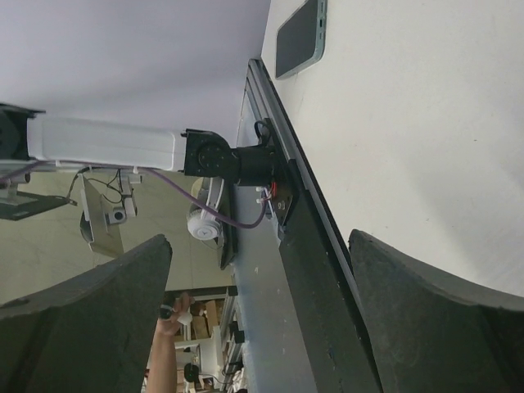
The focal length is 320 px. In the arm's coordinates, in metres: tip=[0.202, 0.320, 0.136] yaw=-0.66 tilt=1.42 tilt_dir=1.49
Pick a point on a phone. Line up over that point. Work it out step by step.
Phone: at (300, 37)
Spot straight below the gripper: (473, 235)
Error right in the image ~ -0.204 m
Error up in the image ~ 0.244 m
Image right, in the arm's axes = (cos(yaw), sin(yaw)) = (cos(-0.66), sin(-0.66)) = (0.790, -0.613)
Image up, in the arm's axes = (-sin(yaw), cos(yaw)) = (0.613, 0.790)
Move = error right * image right + error up * image up = -0.204 * (0.790, -0.613) + 0.244 * (0.613, 0.790) = (-0.012, 0.318) m
New position = tip + move = (0.202, 0.320) + (-0.012, 0.318) = (0.190, 0.638) m
Length of the move = sqrt((-0.012)**2 + 0.318**2) = 0.318 m
Lined up before the move (within 0.02 m)? 0.318 >= 0.02, so no
